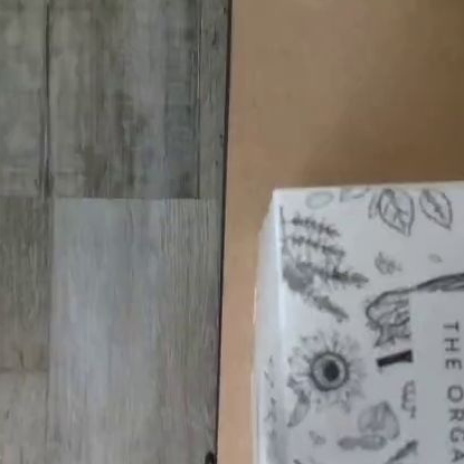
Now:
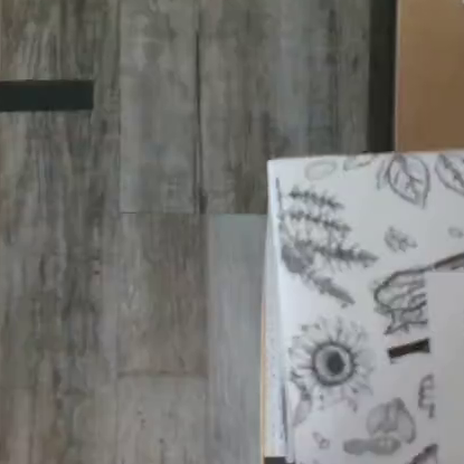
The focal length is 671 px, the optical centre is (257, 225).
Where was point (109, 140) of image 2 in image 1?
out of view
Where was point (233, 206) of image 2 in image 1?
[82, 189]
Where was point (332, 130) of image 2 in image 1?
[190, 109]
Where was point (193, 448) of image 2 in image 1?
[31, 451]
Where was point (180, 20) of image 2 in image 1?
out of view
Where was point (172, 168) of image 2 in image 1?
[17, 148]
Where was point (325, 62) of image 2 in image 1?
[184, 37]
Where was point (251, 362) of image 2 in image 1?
[97, 358]
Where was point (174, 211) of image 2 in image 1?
[18, 194]
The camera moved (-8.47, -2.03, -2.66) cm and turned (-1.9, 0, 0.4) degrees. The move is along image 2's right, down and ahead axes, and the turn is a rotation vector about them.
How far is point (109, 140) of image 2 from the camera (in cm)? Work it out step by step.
Same point in image 1: out of view, so can't triangulate
Estimated depth ≈ 40.8 cm
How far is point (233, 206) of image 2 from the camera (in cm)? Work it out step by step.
Same point in image 1: (82, 189)
Lens distortion: small
Corrected for the turn = (82, 189) rotated by (1.9, 0, -0.4) degrees = (81, 168)
Shift in x = 81 − 233 = -152 px
Pixels from centre = 81 − 257 = -176 px
Depth = (focal length × move right − pixels from centre × move ahead) / shift = (671 × (-8.47) − (-176) × (-2.66)) / (-152) = (-5683.37 − 468.16) / (-152) = -6151.53 / (-152) = 40.5 cm
